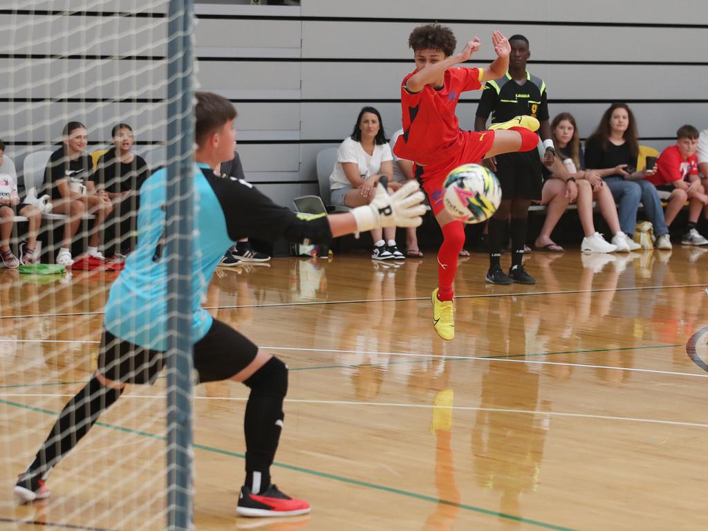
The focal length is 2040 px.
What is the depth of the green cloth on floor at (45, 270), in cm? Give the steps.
Edge pixels: (17, 269), (66, 269)
Actual span: about 38.6 cm
Span in pixels = 66 - 17 = 49 px
Depth = focal length * actual span / span in pixels = 2040 * 38.6 / 49 = 1607.0 cm
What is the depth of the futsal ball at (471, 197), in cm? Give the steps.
Edge pixels: (471, 163), (471, 224)
Actual span: about 20.1 cm
Span in pixels = 224 - 163 = 61 px
Depth = focal length * actual span / span in pixels = 2040 * 20.1 / 61 = 672.2 cm
